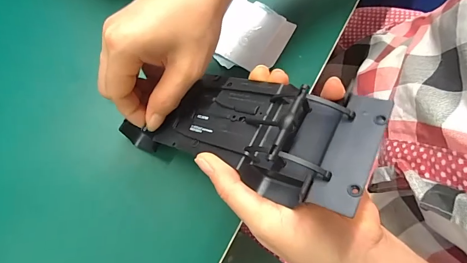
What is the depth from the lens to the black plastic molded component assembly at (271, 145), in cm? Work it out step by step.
Edge pixels: (123, 122), (375, 164)
Real size across the view ≈ 17.1 cm
Size in the image = sqrt((375 - 123)^2 + (164 - 122)^2) = 255 px
Focal length ≈ 310 px
Depth = focal length * real size / size in the image = 310 * 17.1 / 255 = 20.8 cm
